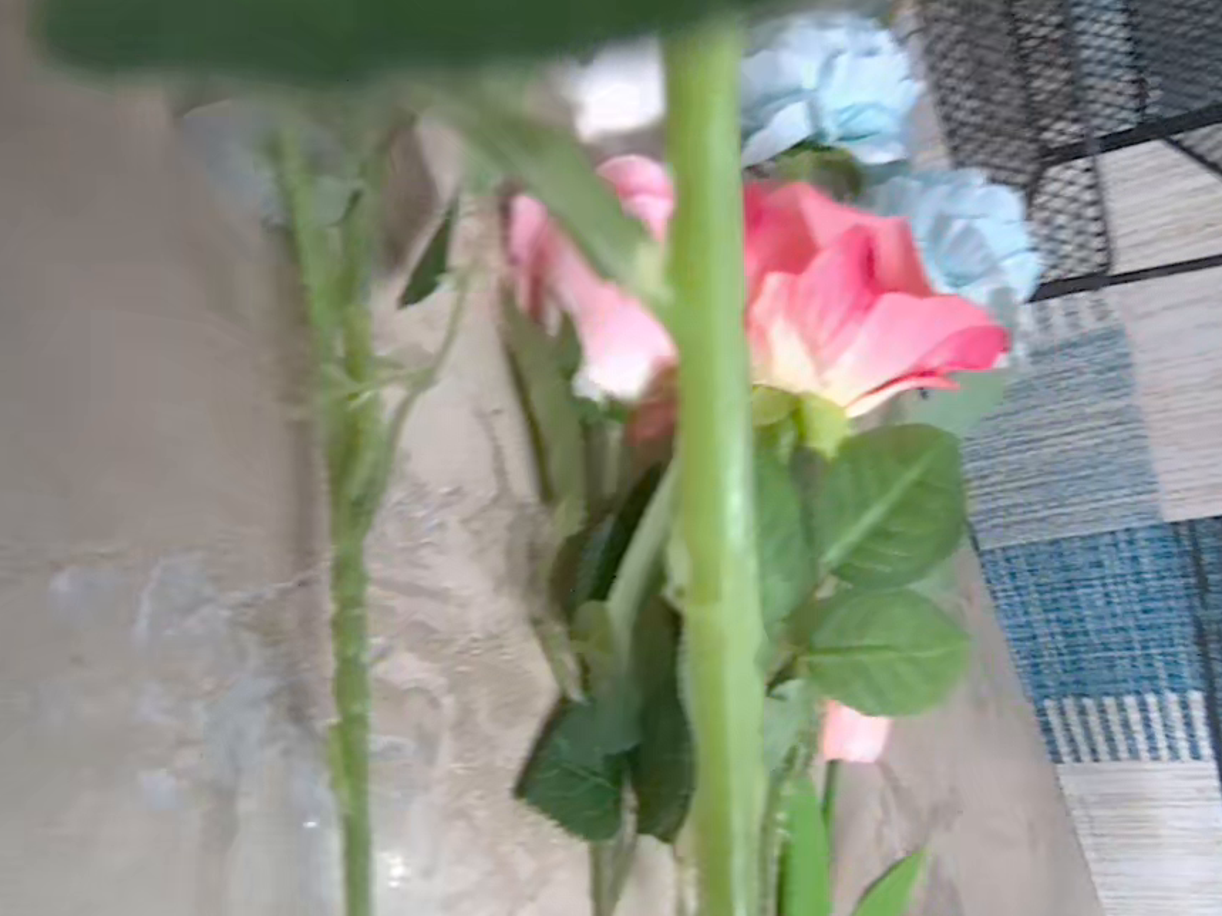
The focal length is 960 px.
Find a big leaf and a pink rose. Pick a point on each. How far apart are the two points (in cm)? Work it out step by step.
Big leaf: at (888, 652), depth ≈ 25.5 cm
Pink rose: at (859, 337), depth ≈ 24.3 cm
Difference in the image plane ≈ 7.7 cm
Depth difference = 25.5 - 24.3 = 1.2 cm
Straight-line distance = √(difference in the image plane² + depth difference²) = √(7.7² + 1.2²) = 7.8 cm
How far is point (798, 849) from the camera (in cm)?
32.1
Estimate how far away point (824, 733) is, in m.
0.328
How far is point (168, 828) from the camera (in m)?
0.157
